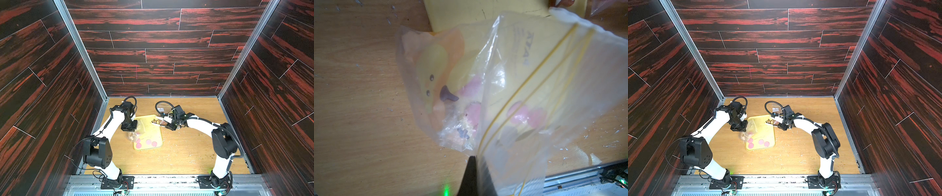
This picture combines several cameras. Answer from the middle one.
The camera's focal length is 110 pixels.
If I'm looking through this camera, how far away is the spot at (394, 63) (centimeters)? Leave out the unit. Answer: 15.8
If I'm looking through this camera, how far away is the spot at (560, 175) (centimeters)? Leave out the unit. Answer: 34.6
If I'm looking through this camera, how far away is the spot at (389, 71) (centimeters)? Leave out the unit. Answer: 16.1
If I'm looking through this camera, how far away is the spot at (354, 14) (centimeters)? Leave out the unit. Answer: 13.3
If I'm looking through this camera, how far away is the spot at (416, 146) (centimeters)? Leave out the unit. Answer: 21.8
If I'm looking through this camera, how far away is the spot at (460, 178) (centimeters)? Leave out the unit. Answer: 27.6
